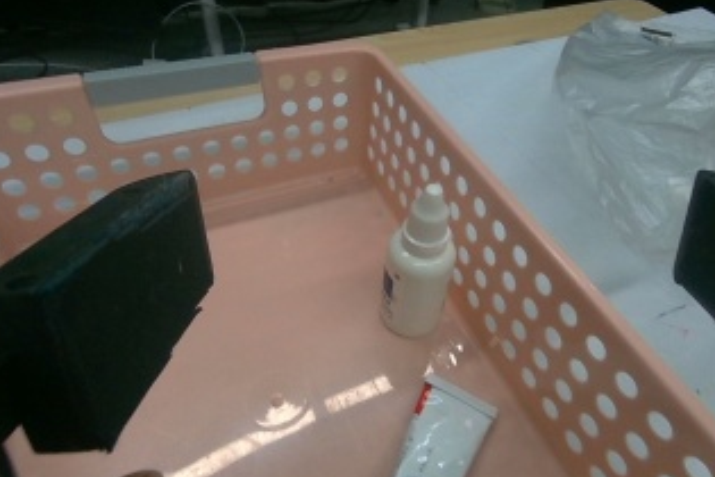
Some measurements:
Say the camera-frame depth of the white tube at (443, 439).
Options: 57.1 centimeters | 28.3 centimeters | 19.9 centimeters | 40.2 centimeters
19.9 centimeters
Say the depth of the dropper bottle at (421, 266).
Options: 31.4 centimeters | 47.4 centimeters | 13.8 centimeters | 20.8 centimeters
20.8 centimeters
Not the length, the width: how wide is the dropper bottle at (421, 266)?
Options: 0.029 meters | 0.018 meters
0.029 meters
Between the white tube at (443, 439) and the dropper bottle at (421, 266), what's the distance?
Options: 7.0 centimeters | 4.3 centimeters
7.0 centimeters
